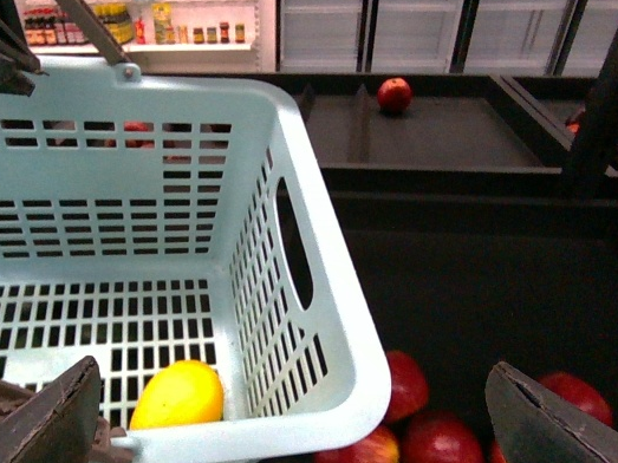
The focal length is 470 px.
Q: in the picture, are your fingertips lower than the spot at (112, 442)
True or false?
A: false
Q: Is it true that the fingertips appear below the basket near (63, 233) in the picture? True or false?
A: true
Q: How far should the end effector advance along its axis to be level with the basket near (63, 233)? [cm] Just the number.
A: 31
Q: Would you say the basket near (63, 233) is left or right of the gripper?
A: left
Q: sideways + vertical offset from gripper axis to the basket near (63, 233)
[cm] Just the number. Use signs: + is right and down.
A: -18, 11
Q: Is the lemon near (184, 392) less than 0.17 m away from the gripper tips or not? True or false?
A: false
